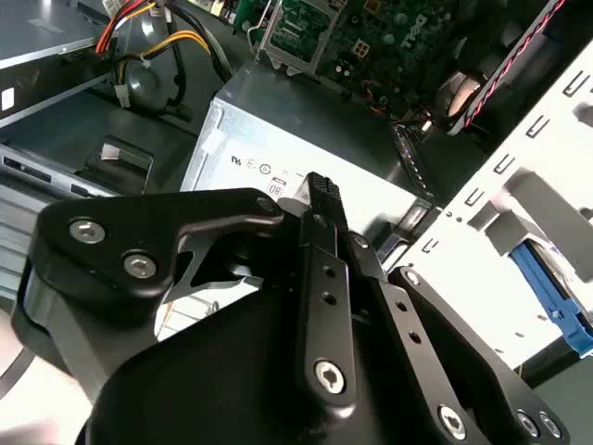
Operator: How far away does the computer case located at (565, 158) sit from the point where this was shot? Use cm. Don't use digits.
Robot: thirty-five centimetres
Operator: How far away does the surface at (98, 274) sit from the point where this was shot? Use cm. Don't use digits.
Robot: seven centimetres
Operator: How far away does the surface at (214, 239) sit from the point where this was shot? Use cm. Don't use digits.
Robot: ten centimetres
